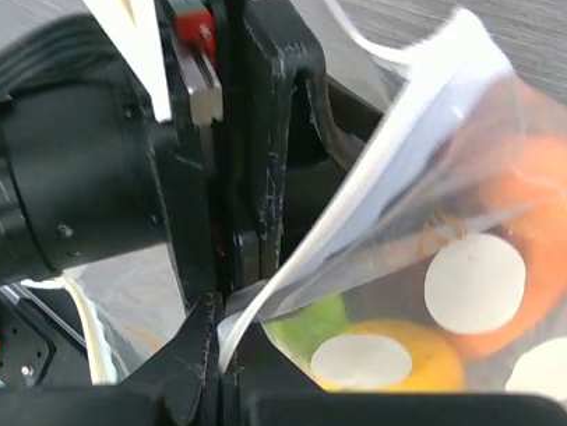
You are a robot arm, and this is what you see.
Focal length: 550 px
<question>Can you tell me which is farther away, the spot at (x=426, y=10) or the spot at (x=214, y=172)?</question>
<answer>The spot at (x=426, y=10).</answer>
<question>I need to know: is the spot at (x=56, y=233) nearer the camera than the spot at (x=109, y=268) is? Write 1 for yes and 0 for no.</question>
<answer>1</answer>
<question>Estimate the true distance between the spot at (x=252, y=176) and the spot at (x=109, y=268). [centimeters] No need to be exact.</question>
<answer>38 centimetres.</answer>
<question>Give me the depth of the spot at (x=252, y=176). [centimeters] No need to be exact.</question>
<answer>14 centimetres.</answer>
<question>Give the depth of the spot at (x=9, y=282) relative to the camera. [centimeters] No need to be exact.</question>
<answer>14 centimetres.</answer>
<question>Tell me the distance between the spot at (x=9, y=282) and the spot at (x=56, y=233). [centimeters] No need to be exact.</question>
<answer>2 centimetres.</answer>
